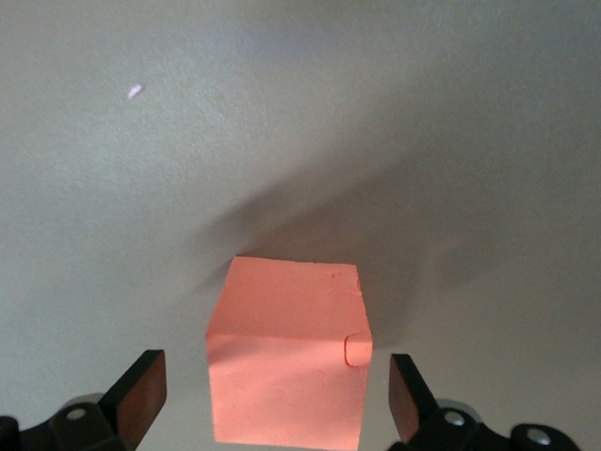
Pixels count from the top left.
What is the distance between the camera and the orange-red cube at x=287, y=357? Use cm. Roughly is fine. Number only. 14
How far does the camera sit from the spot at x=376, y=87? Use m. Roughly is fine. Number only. 0.16
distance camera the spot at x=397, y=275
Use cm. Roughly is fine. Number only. 20
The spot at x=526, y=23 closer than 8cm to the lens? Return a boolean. false
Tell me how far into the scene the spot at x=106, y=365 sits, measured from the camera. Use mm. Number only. 224
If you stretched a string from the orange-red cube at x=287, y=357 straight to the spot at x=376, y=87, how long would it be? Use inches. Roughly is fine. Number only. 5
